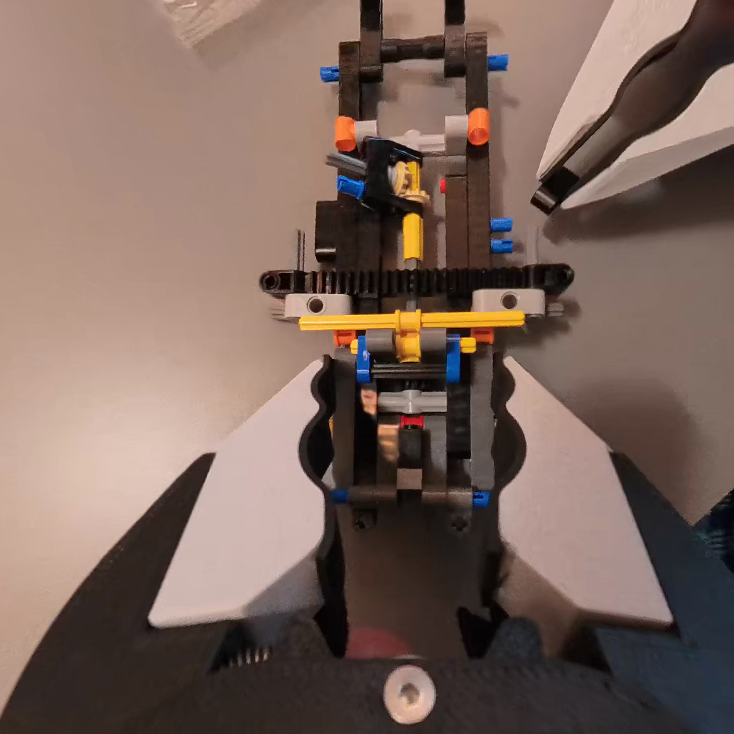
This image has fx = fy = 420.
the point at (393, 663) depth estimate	4.9 centimeters
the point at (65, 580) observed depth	14.8 centimeters
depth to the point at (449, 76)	16.9 centimeters
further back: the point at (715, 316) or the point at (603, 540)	The point at (715, 316)
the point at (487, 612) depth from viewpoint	14.2 centimeters
